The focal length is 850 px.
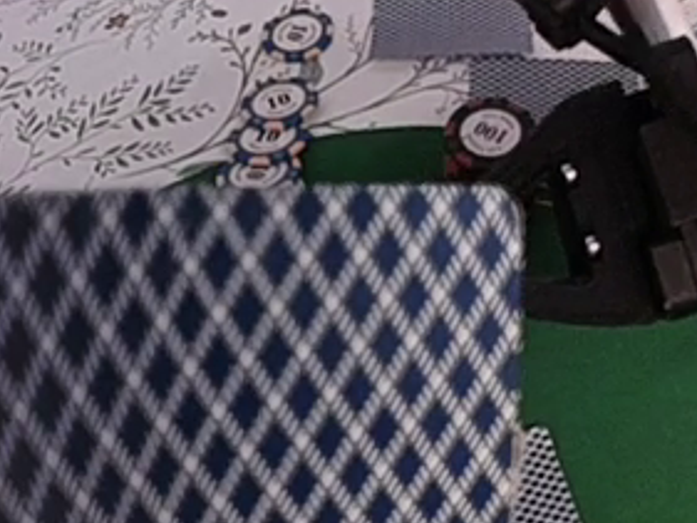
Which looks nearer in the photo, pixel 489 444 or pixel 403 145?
pixel 489 444

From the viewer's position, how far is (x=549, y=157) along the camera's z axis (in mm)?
229

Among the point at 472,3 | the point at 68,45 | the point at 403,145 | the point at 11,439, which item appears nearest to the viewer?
the point at 11,439

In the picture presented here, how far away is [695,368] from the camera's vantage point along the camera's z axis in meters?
0.316

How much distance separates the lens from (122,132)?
431 millimetres

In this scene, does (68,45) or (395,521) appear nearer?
(395,521)

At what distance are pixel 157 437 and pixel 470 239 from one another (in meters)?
0.025

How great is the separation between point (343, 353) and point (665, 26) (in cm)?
18.2

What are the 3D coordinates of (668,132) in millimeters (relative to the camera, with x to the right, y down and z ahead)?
(81, -31, 201)

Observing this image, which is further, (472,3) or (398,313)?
(472,3)

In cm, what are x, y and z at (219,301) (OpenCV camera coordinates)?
(-0.8, 0.2, 4.9)

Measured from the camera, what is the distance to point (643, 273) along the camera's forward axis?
21.2cm

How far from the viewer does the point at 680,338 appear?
32.2cm

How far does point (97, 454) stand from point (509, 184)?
0.664 feet

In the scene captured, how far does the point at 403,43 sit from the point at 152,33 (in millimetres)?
148

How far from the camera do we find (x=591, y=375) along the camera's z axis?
0.323 metres

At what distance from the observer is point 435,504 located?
6.0cm

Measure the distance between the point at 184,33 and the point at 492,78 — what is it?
0.586 ft

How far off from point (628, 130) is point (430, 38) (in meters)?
0.227

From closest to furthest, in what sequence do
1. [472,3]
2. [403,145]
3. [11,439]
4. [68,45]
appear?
[11,439] < [403,145] < [472,3] < [68,45]

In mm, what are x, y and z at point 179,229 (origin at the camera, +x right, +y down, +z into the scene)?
(-10, -2, 47)

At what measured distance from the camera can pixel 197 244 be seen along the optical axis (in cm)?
4.8

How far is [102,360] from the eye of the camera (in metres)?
0.046
